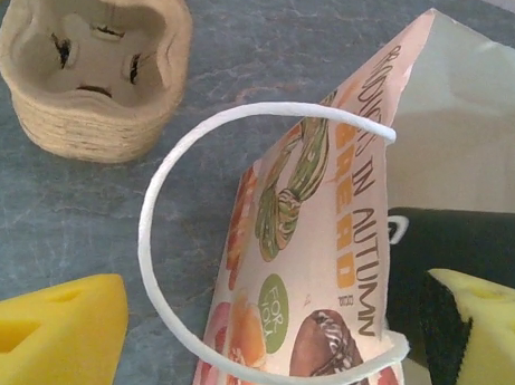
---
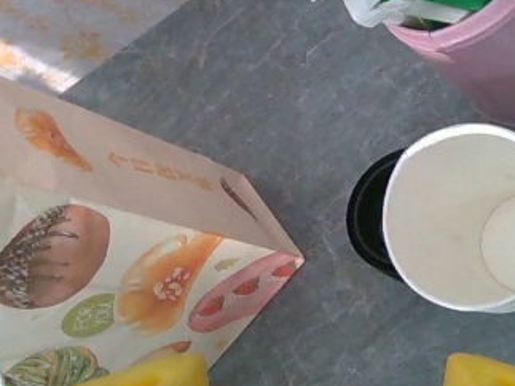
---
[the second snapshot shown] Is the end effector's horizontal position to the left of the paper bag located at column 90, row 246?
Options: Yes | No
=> No
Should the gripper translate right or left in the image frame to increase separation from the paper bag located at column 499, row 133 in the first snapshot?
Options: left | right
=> left
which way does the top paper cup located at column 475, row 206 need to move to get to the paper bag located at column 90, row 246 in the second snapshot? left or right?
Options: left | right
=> left
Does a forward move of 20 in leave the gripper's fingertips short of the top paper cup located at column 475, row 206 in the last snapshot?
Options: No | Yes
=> No
